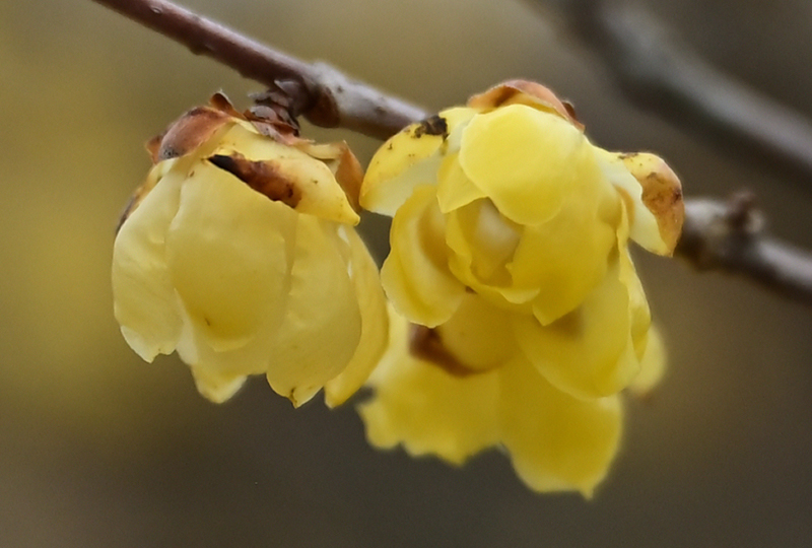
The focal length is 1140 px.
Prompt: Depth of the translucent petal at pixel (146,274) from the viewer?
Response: 8.3 centimetres

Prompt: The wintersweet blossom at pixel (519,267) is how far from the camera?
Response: 8.3 centimetres

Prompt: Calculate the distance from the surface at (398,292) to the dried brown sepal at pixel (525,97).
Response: 1.8 centimetres

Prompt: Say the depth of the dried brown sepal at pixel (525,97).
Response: 8.7 centimetres

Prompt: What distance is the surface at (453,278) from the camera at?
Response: 8.8 centimetres

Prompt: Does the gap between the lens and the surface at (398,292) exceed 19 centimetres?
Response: No

